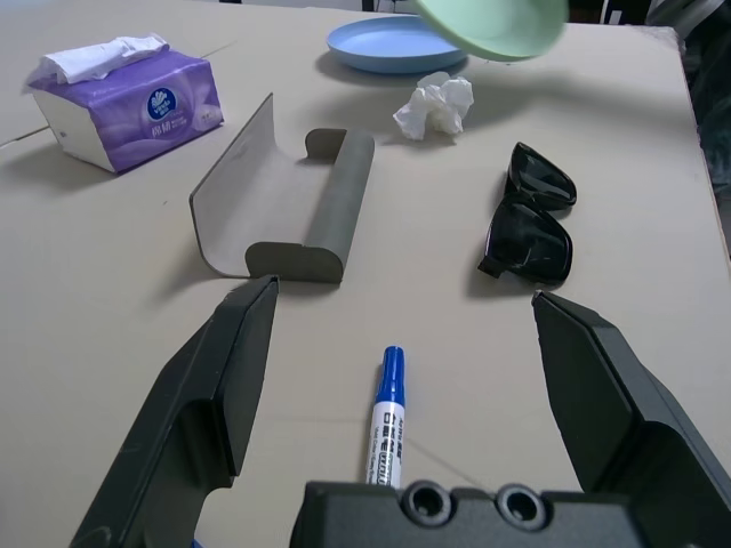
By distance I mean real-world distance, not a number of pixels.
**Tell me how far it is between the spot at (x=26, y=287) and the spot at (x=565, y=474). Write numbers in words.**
thirty-two centimetres

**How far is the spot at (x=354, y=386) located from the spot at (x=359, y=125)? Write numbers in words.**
twenty-nine centimetres

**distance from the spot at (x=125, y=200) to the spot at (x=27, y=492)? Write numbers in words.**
twenty-three centimetres

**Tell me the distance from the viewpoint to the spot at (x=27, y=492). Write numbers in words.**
nineteen centimetres

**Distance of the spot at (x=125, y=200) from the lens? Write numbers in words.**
thirty-five centimetres

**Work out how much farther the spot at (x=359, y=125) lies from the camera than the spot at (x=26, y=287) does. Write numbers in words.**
fifteen centimetres

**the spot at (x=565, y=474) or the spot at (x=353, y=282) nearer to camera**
the spot at (x=565, y=474)

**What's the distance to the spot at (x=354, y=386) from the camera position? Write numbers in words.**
twenty-two centimetres

